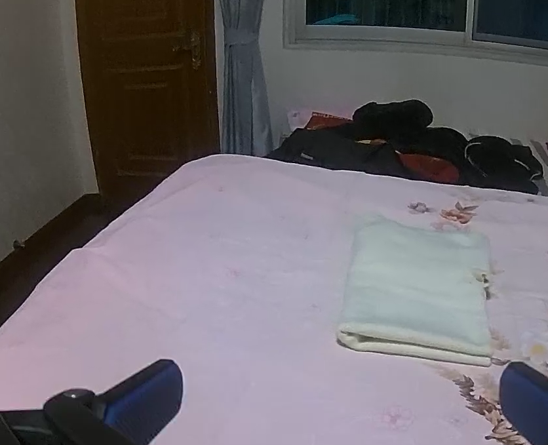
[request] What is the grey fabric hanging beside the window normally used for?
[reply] Covering the window
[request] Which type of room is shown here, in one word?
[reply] Bedroom
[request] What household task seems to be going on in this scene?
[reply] Folding cloth or laundry
[request] Is the pink floral bed at (238, 277) less than 31cm out from the lens? Write 1 for yes and 0 for no.
[reply] 0
[request] Is the door at (146, 21) less than 500cm from the camera? Write 1 for yes and 0 for no.
[reply] 1
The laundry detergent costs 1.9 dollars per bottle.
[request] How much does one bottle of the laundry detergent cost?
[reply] 1.9 dollars
